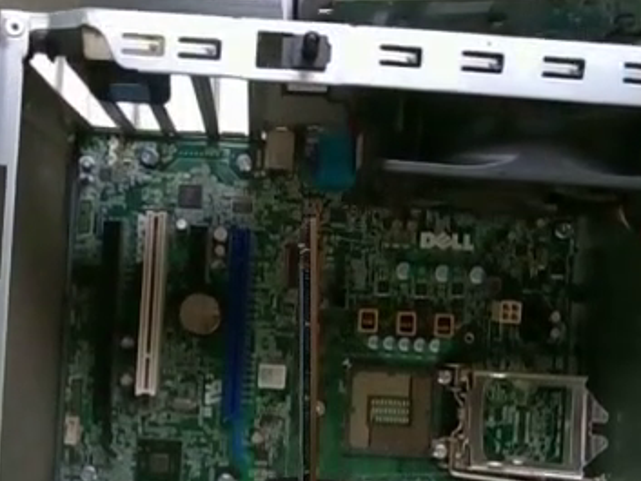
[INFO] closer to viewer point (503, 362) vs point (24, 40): point (24, 40)
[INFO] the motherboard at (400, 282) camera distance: 13.8 inches
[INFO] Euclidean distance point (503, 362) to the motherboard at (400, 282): 2.5 inches
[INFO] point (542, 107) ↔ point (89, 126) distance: 8.3 inches
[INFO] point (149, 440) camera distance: 13.1 inches
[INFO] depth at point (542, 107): 8.5 inches
